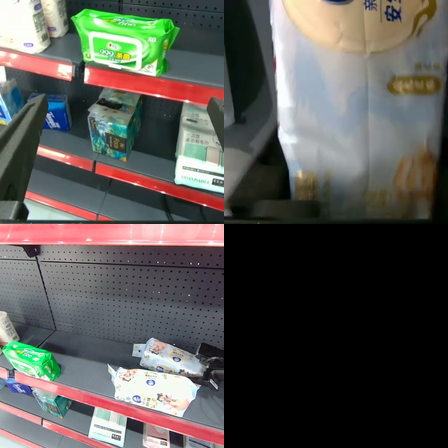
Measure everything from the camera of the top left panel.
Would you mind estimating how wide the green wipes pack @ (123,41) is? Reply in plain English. The width of the green wipes pack @ (123,41) is 0.117 meters.
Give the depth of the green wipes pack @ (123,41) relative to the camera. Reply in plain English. The distance between the lens and the green wipes pack @ (123,41) is 0.431 meters.
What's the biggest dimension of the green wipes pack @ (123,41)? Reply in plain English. The longest visible dimension of the green wipes pack @ (123,41) is 0.200 meters.
